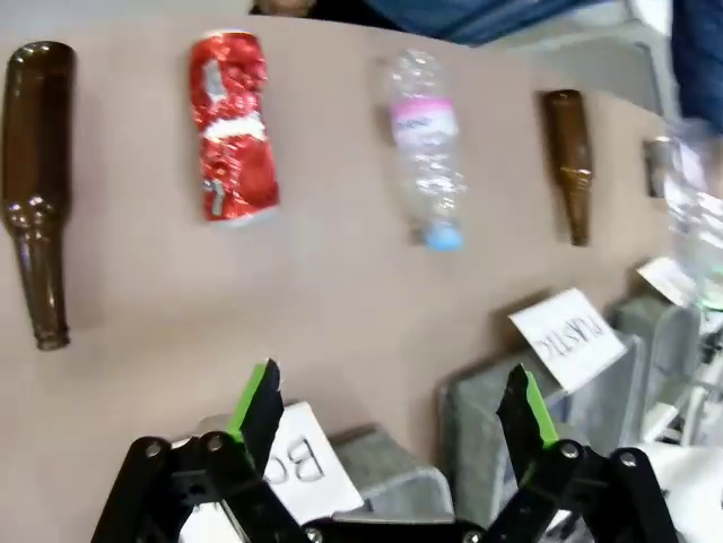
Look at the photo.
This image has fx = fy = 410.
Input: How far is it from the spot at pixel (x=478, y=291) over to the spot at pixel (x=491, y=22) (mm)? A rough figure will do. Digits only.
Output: 301
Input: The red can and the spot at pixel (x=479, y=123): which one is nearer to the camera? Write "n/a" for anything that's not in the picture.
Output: red can
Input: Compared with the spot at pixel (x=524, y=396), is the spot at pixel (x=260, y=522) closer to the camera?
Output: yes
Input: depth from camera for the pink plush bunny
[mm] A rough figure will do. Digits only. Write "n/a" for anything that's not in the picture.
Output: n/a
